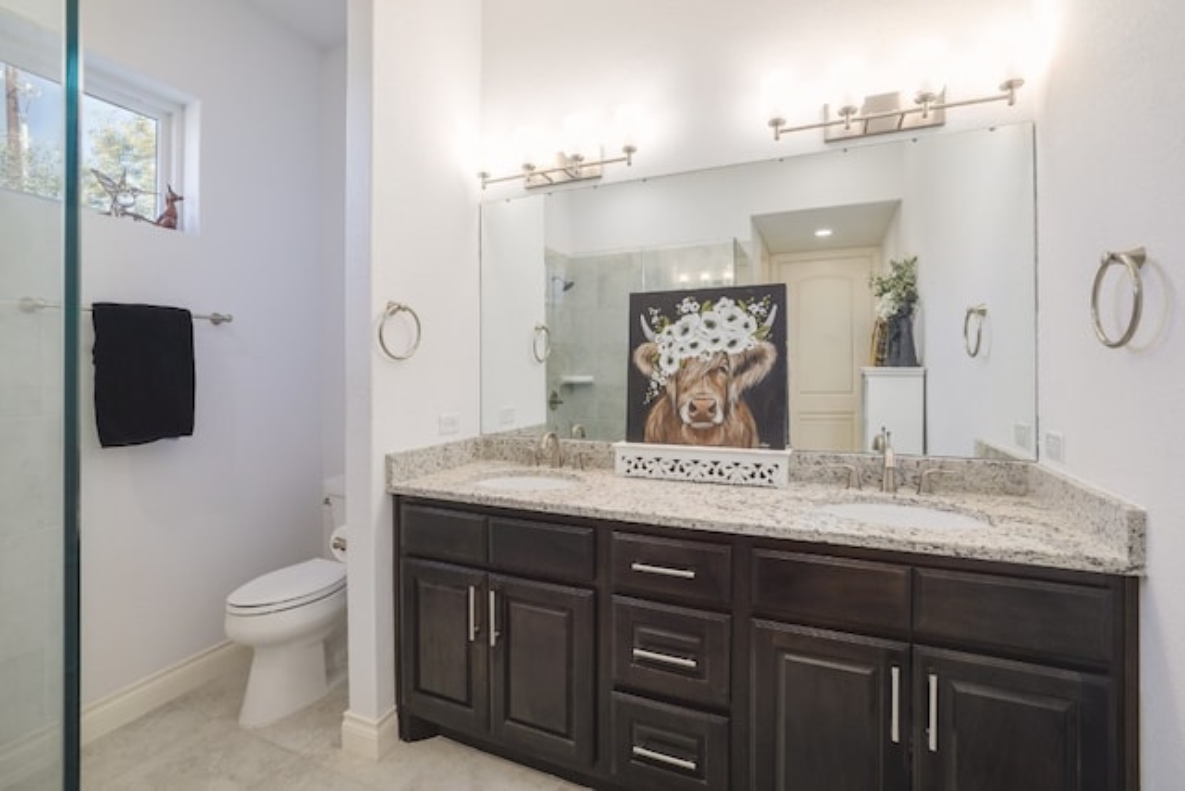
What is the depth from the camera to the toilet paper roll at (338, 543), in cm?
226.8
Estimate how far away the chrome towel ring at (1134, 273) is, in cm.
104.4
